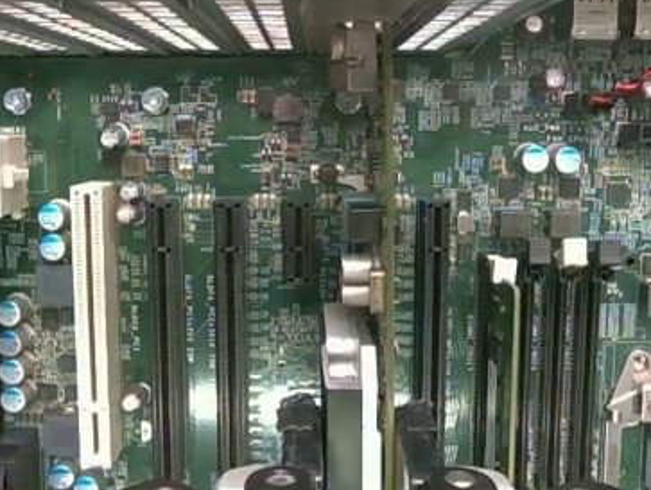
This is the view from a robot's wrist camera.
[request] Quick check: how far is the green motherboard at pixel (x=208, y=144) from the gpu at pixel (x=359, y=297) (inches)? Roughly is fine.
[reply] Taking depth into account, the green motherboard at pixel (x=208, y=144) and the gpu at pixel (x=359, y=297) are 3 in apart.
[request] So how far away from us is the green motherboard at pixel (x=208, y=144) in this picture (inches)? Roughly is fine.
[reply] From the lens, the green motherboard at pixel (x=208, y=144) is about 8 in away.
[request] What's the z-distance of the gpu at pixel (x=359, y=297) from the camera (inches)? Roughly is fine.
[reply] Relative to the camera, the gpu at pixel (x=359, y=297) sits at a depth of 6 in.
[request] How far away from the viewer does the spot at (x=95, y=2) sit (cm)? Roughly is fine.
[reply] The range from the camera to the spot at (x=95, y=2) is 12 cm.
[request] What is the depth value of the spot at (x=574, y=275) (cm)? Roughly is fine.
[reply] The depth of the spot at (x=574, y=275) is 21 cm.
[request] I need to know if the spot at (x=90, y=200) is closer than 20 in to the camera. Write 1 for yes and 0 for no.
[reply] 1
